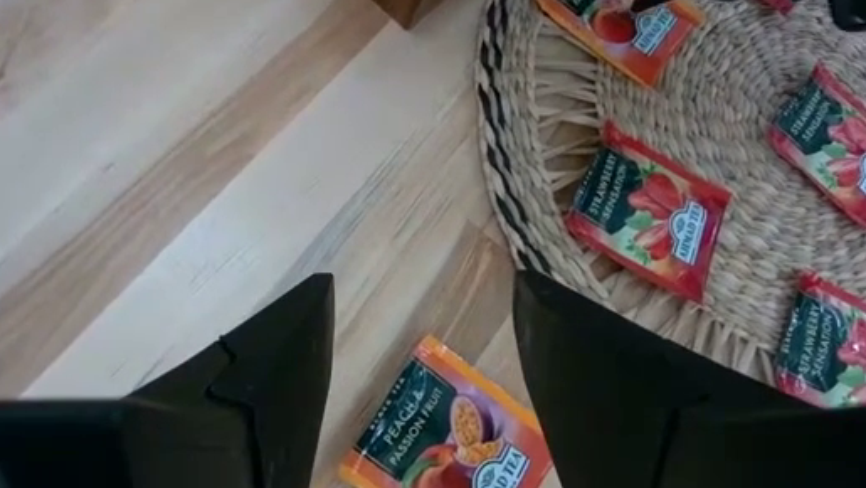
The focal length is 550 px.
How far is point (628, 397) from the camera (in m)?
0.067
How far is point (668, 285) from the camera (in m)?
0.250
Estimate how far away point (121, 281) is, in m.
0.215
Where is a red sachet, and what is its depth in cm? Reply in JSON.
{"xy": [649, 207], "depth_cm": 25.9}
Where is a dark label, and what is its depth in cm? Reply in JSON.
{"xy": [411, 424], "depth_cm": 22.0}
